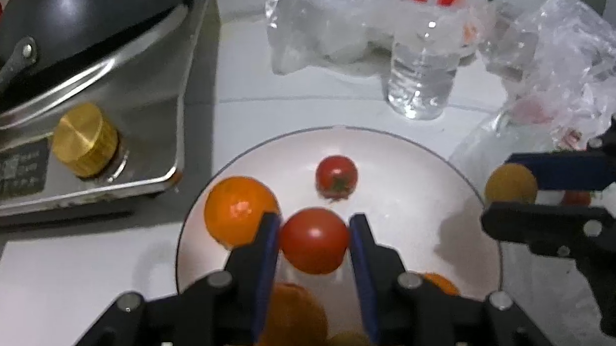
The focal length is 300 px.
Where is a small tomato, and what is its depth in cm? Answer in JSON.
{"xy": [337, 175], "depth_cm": 18.8}
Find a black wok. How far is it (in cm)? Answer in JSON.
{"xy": [86, 0], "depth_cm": 20.7}
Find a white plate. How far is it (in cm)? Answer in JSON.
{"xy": [438, 174], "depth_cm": 18.7}
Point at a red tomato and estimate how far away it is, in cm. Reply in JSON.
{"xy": [314, 240], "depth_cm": 10.9}
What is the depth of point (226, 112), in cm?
29.1
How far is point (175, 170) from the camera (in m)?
0.149
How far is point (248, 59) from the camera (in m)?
0.376
